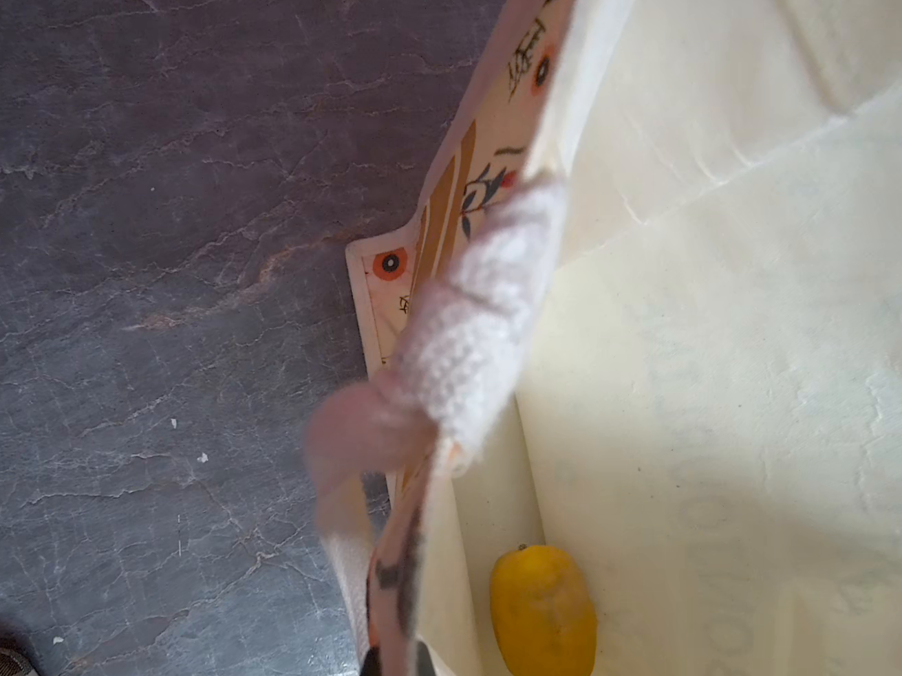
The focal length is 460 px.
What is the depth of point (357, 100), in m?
0.342
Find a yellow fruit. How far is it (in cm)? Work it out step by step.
Location: (545, 619)
Opposite edges: (492, 618), (596, 618)
Span in pixels = 596 - 492 = 104 px
True span ≈ 6.2 cm
Distance = focal length * true span / span in pixels = 460 * 6.2 / 104 = 27.4 cm
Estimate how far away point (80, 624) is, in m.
0.295
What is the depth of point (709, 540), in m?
0.256
